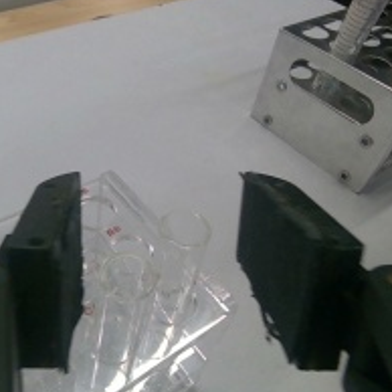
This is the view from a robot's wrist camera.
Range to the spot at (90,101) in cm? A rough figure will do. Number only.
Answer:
33
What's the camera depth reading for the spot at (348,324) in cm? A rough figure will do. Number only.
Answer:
8
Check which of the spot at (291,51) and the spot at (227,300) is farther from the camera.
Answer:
spot at (291,51)
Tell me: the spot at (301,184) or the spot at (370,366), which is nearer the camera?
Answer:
spot at (370,366)
